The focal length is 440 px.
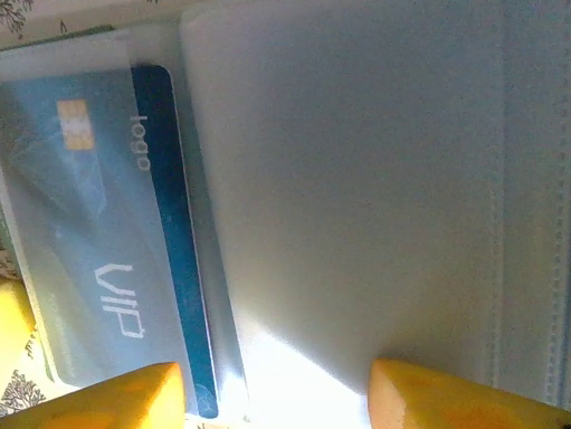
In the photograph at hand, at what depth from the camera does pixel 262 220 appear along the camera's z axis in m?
0.086

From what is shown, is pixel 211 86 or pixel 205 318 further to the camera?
pixel 205 318

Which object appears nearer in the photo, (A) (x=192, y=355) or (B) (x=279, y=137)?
(B) (x=279, y=137)

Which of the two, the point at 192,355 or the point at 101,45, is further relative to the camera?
the point at 192,355

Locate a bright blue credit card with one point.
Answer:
[101, 263]

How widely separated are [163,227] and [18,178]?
0.043 m

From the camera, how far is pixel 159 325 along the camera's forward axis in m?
0.106

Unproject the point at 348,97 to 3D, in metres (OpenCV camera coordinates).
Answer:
(0.011, -0.020, 0.075)

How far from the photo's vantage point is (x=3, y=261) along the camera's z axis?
14.2cm

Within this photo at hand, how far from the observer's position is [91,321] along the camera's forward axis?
0.374 ft

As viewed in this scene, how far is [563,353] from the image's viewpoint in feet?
0.265

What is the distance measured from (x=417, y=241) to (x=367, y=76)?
0.030m

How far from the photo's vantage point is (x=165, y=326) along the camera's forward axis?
0.345 feet

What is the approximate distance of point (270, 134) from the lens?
0.263ft

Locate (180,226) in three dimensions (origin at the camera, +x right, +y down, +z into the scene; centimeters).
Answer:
(-2.3, 0.3, 9.4)

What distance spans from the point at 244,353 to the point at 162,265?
0.028 metres

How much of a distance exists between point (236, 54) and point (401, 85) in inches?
1.14

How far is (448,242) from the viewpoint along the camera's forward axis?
7.8 cm
